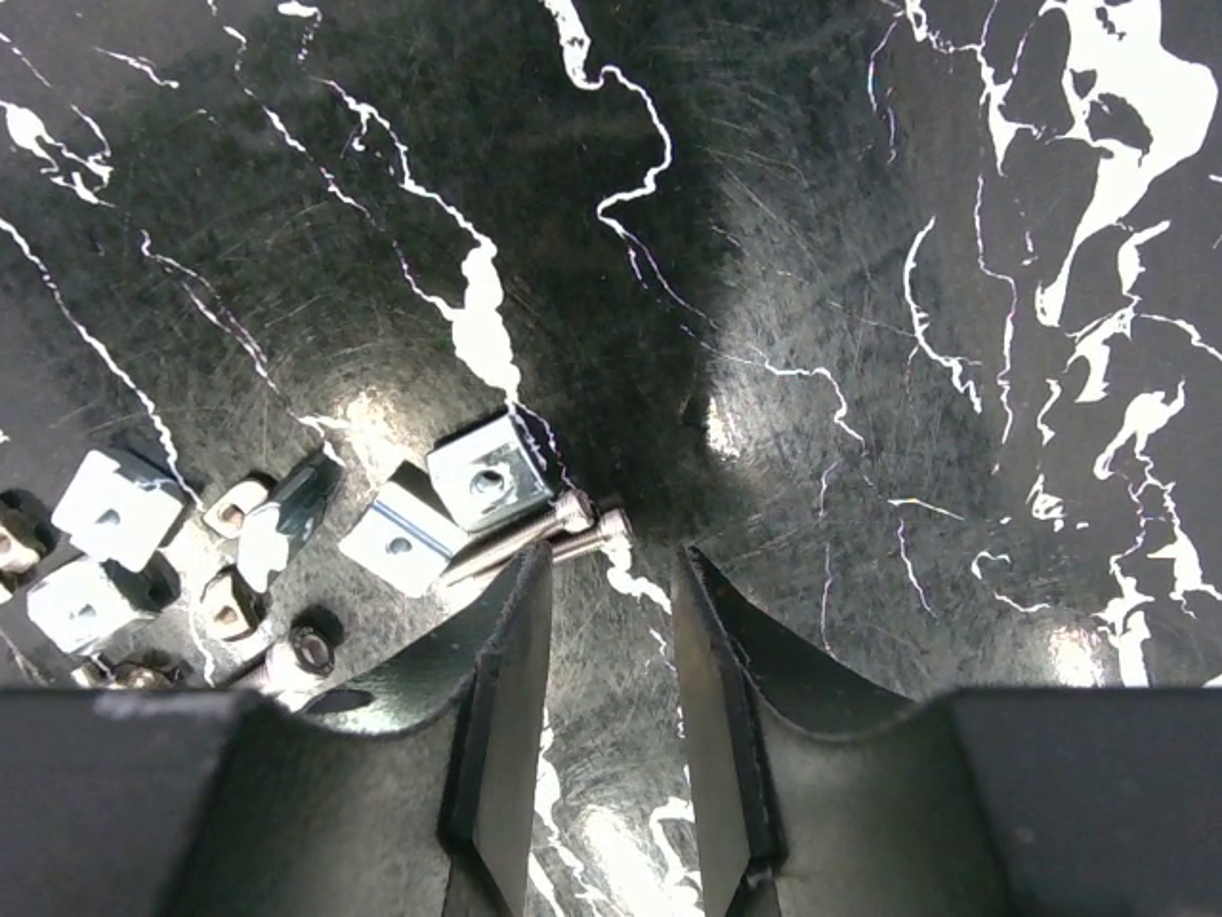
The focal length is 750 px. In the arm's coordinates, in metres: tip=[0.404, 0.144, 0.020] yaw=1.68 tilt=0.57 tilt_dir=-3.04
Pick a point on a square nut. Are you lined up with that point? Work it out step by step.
Square nut: pixel (485, 472)
Going straight down, the gripper lands at: (609, 545)
Gap right in the picture ~ -0.024 m
Gap up in the picture ~ 0.018 m
Picture right, in the arm's axes = (cos(yaw), sin(yaw)) = (cos(1.68), sin(1.68)) = (-0.109, 0.994)
Picture up, in the arm's axes = (-sin(yaw), cos(yaw)) = (-0.994, -0.109)
Move = gap right * picture right + gap up * picture up = -0.024 * (-0.109, 0.994) + 0.018 * (-0.994, -0.109) = (-0.015, -0.026) m
Goal = tip + move = (0.404, 0.144) + (-0.015, -0.026) = (0.389, 0.118) m
Distance to move = sqrt((-0.015)**2 + (-0.026)**2) = 0.030 m
Lined up (within 0.02 m)? 0.030 >= 0.02, so no
